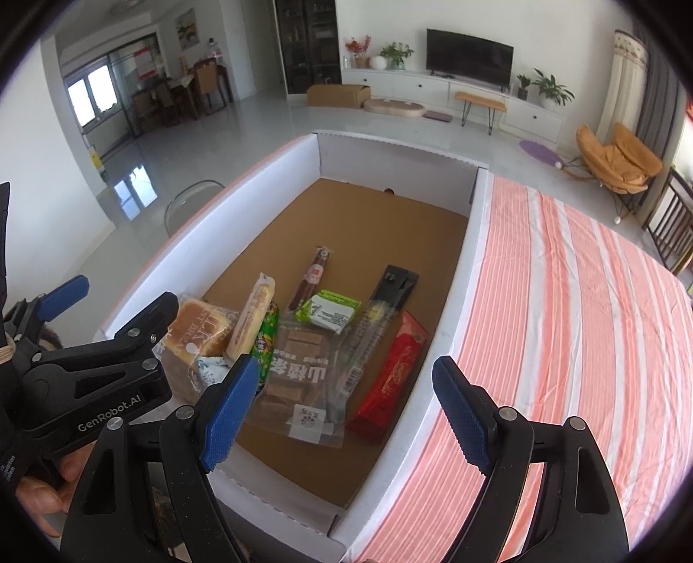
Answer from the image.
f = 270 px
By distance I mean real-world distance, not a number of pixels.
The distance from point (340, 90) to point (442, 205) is 257.4 centimeters.
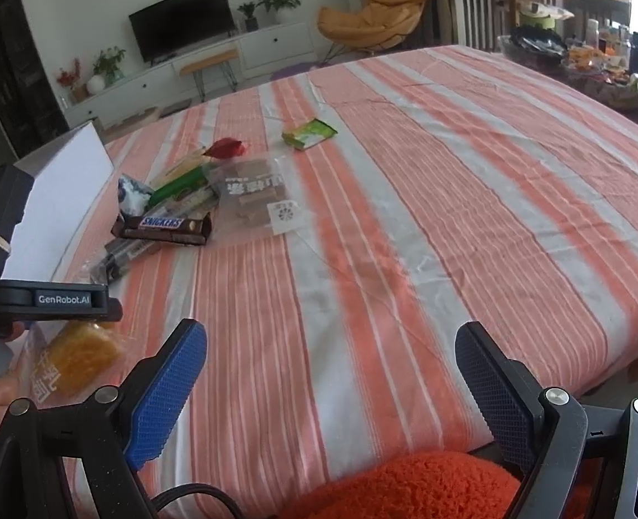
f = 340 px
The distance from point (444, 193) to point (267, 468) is 25.8 centimeters.
